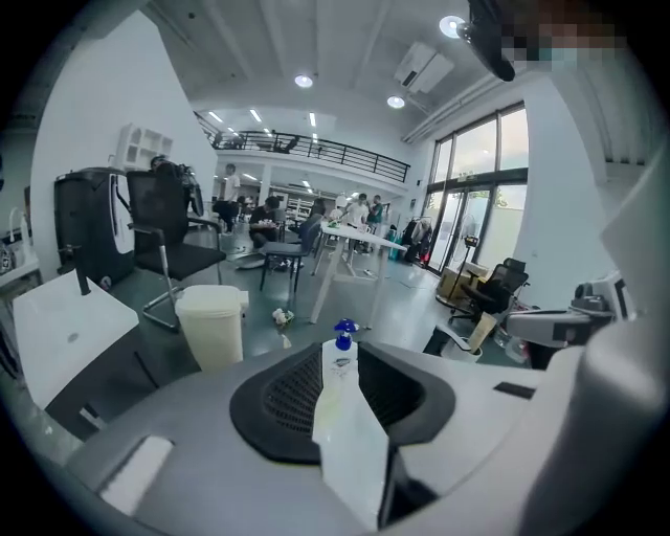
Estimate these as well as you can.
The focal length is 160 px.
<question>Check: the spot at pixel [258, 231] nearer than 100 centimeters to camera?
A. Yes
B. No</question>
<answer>B. No</answer>
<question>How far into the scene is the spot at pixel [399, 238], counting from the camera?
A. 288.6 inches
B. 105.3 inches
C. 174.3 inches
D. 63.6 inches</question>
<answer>C. 174.3 inches</answer>
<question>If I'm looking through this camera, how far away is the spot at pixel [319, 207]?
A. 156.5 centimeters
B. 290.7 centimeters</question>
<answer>B. 290.7 centimeters</answer>
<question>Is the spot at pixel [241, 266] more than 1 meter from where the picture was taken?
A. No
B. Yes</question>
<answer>B. Yes</answer>
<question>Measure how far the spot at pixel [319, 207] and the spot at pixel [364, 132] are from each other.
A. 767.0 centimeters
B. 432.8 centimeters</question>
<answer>B. 432.8 centimeters</answer>
